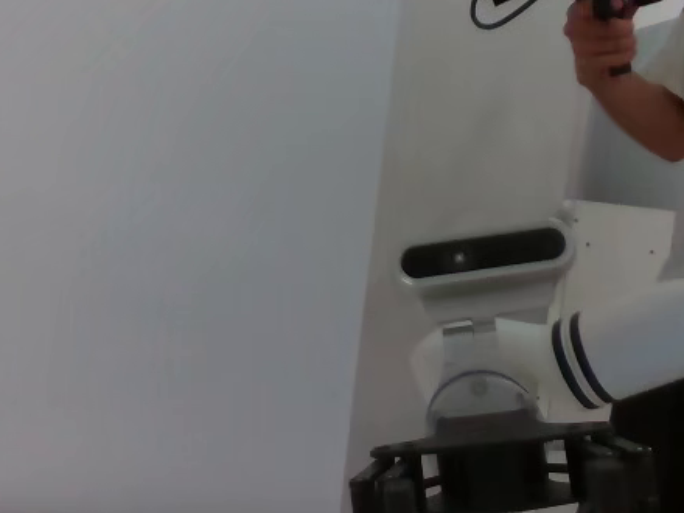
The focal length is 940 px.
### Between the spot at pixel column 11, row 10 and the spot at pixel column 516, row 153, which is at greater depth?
the spot at pixel column 516, row 153

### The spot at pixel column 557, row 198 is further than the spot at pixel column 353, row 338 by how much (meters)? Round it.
0.72 m

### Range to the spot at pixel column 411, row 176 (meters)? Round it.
1.52 m

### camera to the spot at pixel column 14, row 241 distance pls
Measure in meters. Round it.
0.80 m

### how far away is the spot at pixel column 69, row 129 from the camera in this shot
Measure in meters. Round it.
0.79 m

